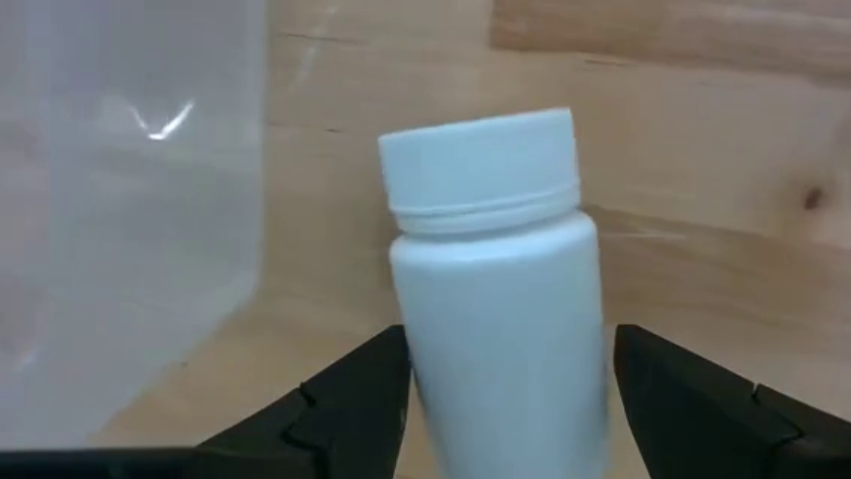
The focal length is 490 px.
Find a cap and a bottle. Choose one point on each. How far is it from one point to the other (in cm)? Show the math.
Cap: at (478, 173), depth ≈ 7.5 cm
Bottle: at (496, 263), depth ≈ 7.5 cm
Difference in the image plane ≈ 1.4 cm
Depth difference = 7.5 - 7.5 = 0.0 cm
Total distance = √(difference in the image plane² + depth difference²) = √(1.4² + 0.0²) = 1.4 cm
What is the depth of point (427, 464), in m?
0.142
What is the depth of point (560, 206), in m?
0.079
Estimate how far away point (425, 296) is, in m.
0.081
